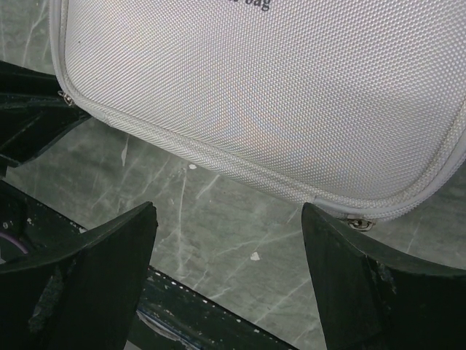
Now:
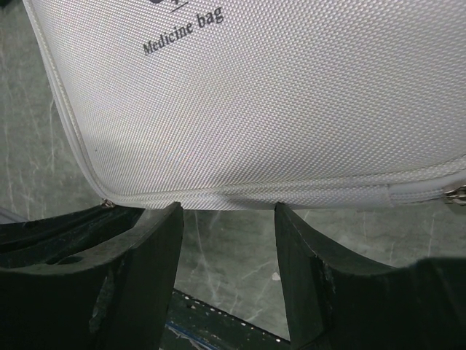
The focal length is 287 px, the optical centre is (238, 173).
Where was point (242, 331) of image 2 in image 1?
[202, 308]
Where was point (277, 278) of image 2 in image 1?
[257, 259]
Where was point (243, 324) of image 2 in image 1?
[205, 301]
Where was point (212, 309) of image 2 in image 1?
[173, 283]
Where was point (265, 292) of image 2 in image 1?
[239, 270]
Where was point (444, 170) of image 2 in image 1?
moved
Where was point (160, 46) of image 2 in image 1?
out of view
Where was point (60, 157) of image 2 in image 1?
hidden
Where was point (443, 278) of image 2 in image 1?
on the gripper
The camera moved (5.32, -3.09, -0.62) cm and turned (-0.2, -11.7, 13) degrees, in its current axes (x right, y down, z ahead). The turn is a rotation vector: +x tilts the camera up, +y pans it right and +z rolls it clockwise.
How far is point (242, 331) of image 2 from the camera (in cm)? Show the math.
Match in image 1: (202, 308)
Lens distortion: small
Corrected for the turn = (202, 308) rotated by (0.2, 11.7, -13) degrees = (292, 306)
Disparity in x = 292 - 242 = 50 px
Pixels from centre = 292 - 238 = 54 px
Depth = (focal length · move right - pixels from centre · move ahead) / disparity = (287 · 5.32 - 54 · (-0.62)) / 50 = (1526.84 - (-33.48)) / 50 = 1560.32 / 50 = 31.2 cm
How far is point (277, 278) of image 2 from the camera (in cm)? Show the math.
Match in image 1: (257, 259)
Lens distortion: small
Corrected for the turn = (257, 259) rotated by (0.2, 11.7, -13) degrees = (337, 248)
Disparity in x = 337 - 277 = 60 px
Pixels from centre = 337 - 238 = 99 px
Depth = (focal length · move right - pixels from centre · move ahead) / disparity = (287 · 5.32 - 99 · (-0.62)) / 60 = (1526.84 - (-61.38)) / 60 = 1588.22 / 60 = 26.5 cm
